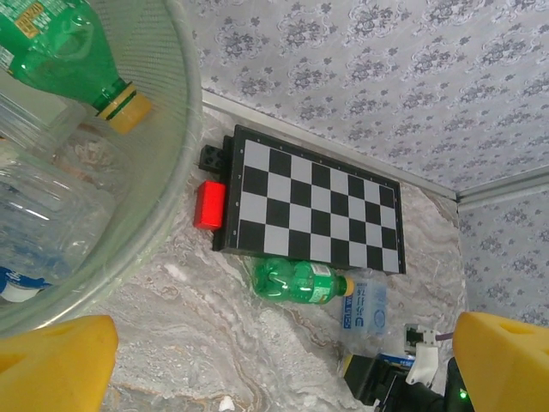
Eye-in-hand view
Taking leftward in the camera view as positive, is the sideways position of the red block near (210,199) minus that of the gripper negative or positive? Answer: positive
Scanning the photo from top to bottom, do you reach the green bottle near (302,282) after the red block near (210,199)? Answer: yes
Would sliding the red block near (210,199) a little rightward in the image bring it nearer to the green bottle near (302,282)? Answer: yes
